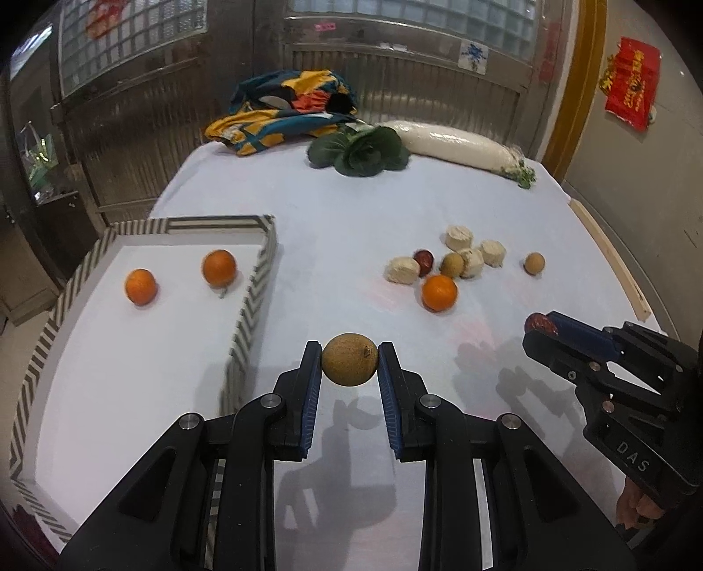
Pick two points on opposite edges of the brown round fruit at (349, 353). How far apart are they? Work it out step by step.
Real size ≈ 2.3 cm
Opposite edges: (349, 333), (349, 386)
Size in the image = 386 - 333 = 53 px
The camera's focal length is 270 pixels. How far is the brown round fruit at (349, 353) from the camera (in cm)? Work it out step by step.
Depth = focal length × real size / size in the image = 270 × 2.3 / 53 = 11.7 cm
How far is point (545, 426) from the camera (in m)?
0.16
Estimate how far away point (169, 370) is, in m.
0.17
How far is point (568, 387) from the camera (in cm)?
17.8
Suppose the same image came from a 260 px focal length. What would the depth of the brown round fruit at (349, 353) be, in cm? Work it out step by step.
Depth = focal length × real size / size in the image = 260 × 2.3 / 53 = 11.3 cm
